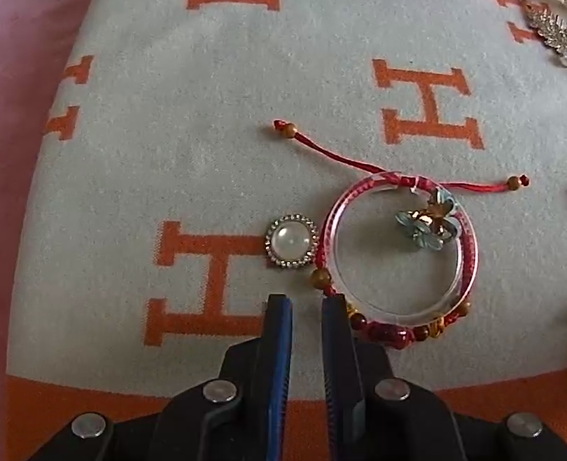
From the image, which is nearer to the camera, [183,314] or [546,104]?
[183,314]

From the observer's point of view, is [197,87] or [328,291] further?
[197,87]

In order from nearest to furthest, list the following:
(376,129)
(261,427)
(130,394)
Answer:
(261,427) → (130,394) → (376,129)

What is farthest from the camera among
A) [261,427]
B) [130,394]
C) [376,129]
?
[376,129]

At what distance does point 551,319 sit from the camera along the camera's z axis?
5.80 inches

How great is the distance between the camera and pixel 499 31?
0.193 meters

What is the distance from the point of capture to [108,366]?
136 mm

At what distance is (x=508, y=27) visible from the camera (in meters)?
0.195

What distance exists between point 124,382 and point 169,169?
0.079 metres

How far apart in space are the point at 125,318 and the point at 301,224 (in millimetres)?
71

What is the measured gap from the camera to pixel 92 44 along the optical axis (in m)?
0.175

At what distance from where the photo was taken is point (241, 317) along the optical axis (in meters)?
0.144

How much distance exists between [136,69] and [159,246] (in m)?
0.081

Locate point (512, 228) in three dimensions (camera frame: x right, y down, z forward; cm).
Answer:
(9.3, 0.1, 15.9)

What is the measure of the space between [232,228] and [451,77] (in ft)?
0.399

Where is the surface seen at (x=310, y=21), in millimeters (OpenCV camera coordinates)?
(12, -98, 185)

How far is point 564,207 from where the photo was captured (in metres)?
0.163

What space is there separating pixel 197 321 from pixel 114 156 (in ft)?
0.236

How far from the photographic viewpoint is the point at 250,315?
0.474 ft

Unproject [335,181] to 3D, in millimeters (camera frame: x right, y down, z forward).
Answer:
(20, -18, 160)

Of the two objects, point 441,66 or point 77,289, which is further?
point 441,66

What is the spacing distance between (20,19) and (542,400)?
0.498 m

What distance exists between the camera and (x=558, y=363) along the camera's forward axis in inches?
5.59
